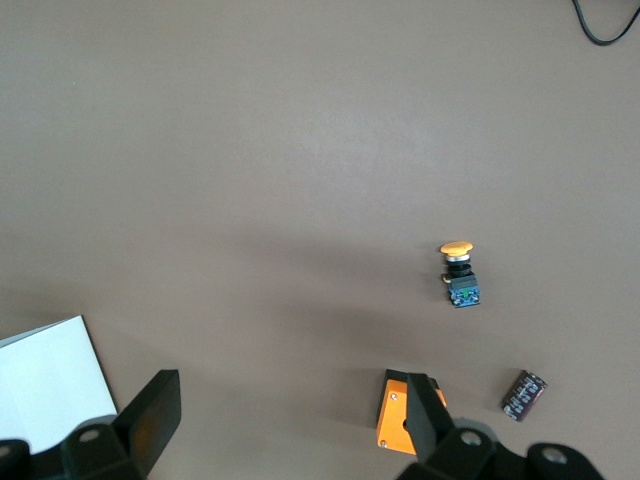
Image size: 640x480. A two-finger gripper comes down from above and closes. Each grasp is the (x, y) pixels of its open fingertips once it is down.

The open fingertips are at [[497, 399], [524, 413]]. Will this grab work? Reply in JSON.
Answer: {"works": true}

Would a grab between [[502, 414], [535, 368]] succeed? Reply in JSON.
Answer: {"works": true}

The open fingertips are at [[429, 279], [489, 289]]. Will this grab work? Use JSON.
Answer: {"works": true}

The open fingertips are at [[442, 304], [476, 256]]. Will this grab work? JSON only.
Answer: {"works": true}

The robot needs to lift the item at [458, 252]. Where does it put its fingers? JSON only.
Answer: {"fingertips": [[434, 277], [479, 269]]}

